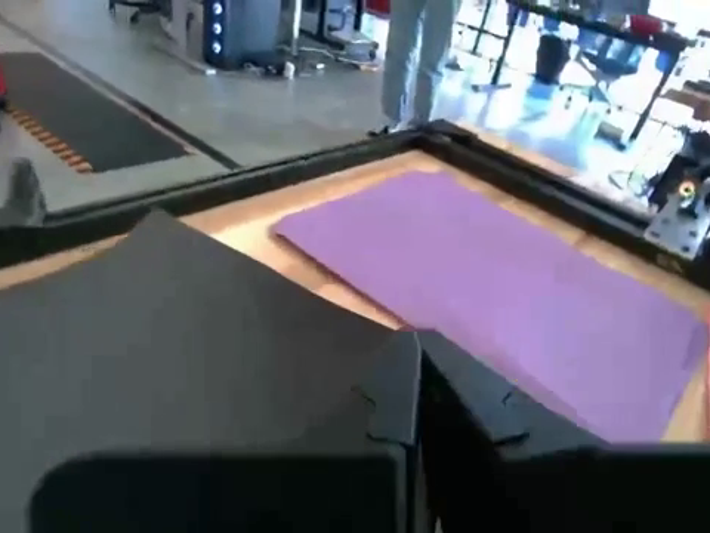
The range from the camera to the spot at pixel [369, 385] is 76 millimetres.
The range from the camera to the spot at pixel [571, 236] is 496 millimetres.
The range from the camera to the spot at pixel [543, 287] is 397 millimetres.
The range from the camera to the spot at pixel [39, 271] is 308 millimetres.
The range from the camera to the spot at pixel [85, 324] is 279 millimetres.
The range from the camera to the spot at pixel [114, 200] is 357 millimetres.
